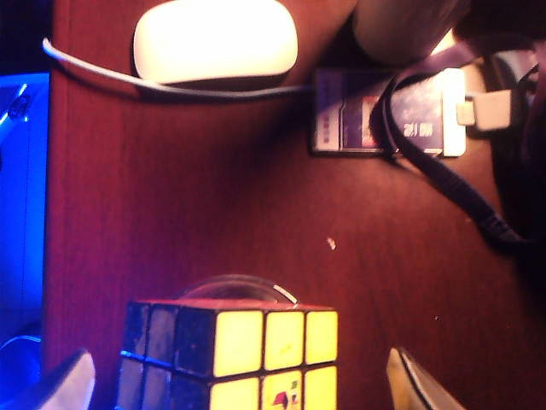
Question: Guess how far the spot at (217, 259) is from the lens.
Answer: The camera is 10.1 inches from the spot at (217, 259).

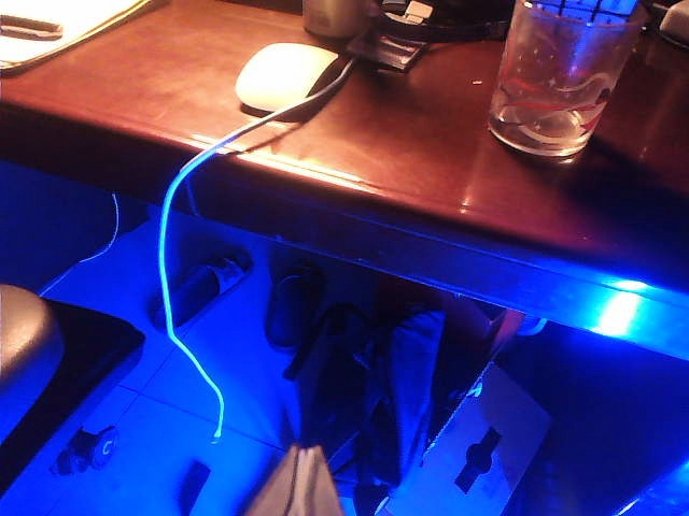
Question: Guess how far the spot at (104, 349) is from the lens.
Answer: The camera is 19.6 inches from the spot at (104, 349).

